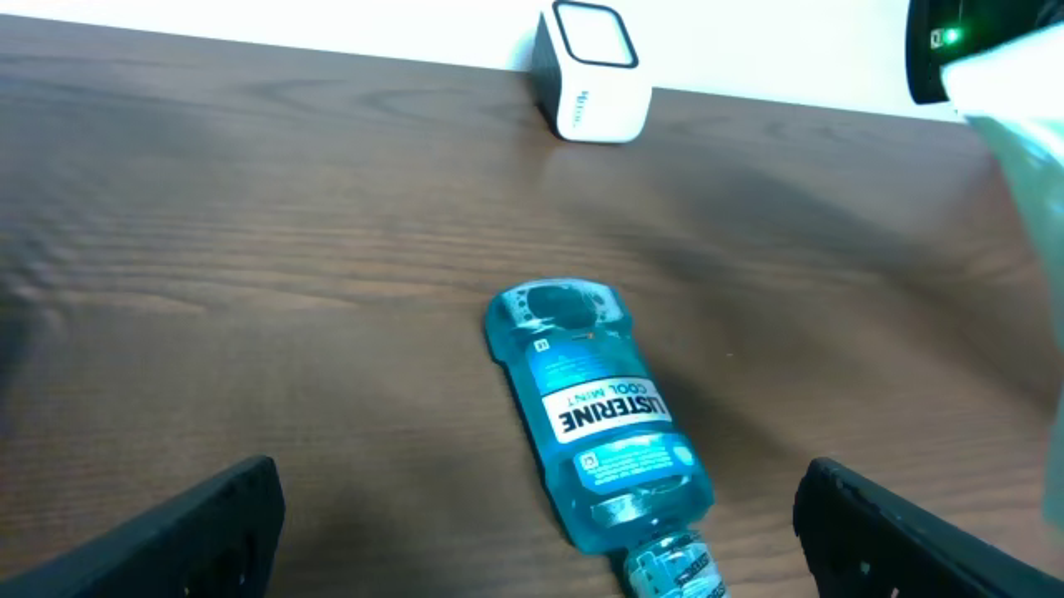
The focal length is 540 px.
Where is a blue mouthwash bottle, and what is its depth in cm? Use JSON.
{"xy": [625, 480], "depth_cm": 21.1}
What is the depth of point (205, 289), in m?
0.283
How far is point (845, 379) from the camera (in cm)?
33.9
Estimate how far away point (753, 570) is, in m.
0.236
